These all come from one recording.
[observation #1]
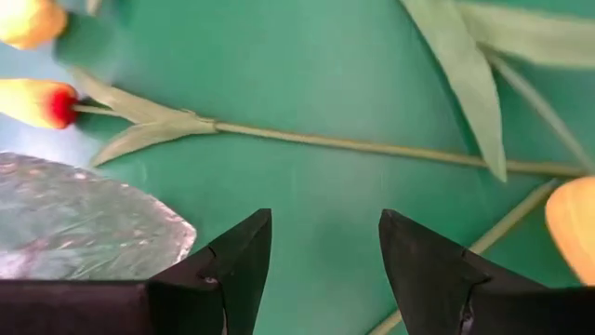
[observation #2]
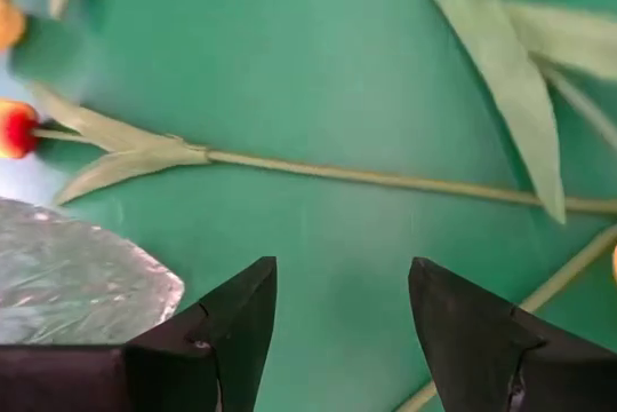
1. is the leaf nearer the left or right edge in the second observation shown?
right
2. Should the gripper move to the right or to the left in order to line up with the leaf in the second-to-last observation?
right
